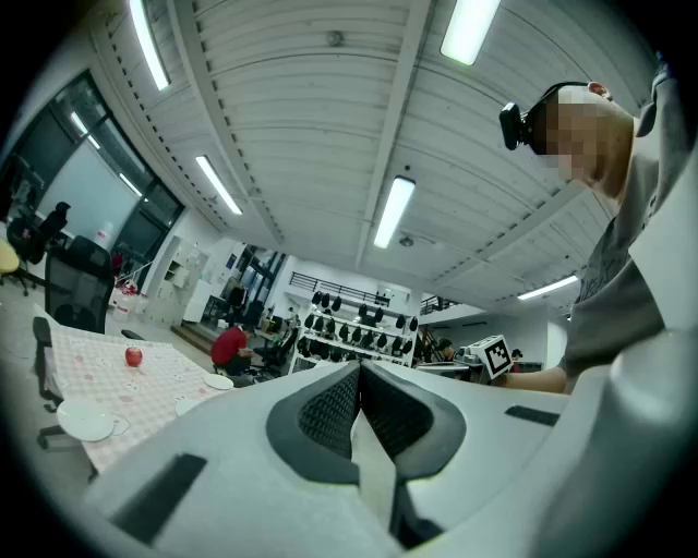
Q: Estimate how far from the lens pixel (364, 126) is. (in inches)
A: 48.2 in
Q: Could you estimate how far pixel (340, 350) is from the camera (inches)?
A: 108.9 in
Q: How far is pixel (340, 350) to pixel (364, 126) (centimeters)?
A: 310.8 cm
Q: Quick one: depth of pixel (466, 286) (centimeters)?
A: 359.6 cm
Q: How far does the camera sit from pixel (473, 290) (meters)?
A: 3.672 m
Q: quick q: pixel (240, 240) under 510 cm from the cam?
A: yes
